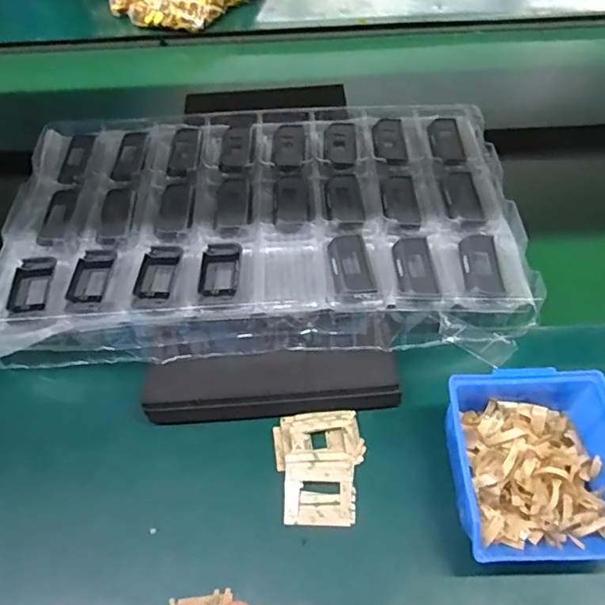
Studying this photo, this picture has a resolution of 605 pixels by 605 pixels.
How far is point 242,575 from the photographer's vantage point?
15.96 inches

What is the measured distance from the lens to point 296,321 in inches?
19.35

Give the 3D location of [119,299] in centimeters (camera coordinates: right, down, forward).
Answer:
(-16.9, -0.2, 50.8)

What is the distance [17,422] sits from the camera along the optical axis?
49.1 cm

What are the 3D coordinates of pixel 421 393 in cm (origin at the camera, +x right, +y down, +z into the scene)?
(10.7, 8.2, 48.7)

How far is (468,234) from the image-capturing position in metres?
0.541

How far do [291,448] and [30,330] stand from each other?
25.2cm

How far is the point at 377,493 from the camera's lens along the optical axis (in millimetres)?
436

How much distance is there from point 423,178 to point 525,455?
324mm

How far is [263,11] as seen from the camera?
1035 mm

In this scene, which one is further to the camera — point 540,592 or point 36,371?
point 36,371

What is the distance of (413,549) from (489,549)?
59 millimetres

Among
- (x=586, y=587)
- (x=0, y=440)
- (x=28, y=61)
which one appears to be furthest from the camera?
(x=28, y=61)

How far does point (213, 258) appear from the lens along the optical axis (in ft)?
1.719

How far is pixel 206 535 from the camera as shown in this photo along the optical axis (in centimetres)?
42.1

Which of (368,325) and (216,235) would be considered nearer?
(368,325)

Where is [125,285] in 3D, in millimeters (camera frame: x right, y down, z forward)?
(-166, -16, 517)

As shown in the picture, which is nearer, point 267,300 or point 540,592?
point 540,592

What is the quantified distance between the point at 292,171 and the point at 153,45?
534 millimetres

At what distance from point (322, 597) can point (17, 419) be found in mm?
309

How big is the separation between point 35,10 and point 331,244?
43.73 inches

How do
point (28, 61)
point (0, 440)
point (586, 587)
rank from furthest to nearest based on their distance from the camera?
point (28, 61) → point (0, 440) → point (586, 587)

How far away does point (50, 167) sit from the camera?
24.97 inches
